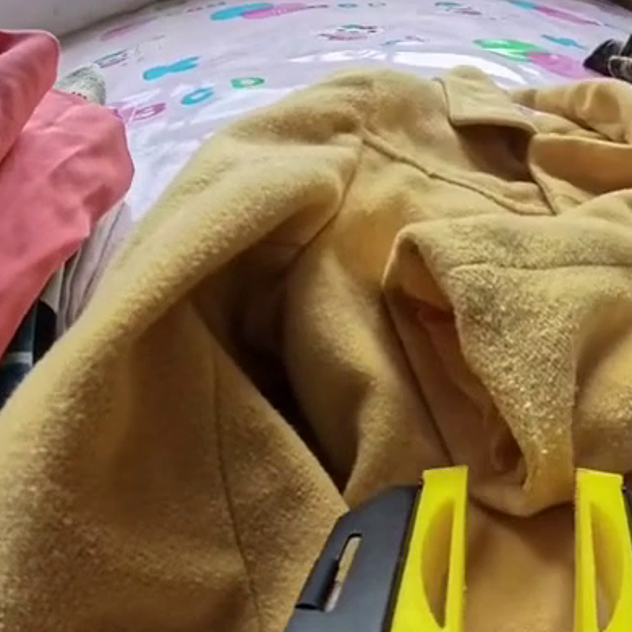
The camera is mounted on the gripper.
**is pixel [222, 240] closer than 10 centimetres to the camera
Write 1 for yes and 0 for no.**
0

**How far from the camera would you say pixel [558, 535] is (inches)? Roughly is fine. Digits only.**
5

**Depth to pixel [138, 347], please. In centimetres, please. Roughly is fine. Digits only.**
14

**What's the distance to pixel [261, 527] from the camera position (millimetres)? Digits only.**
144

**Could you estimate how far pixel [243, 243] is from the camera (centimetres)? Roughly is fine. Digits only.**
16

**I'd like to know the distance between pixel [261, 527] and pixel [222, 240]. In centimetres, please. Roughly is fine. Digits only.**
9

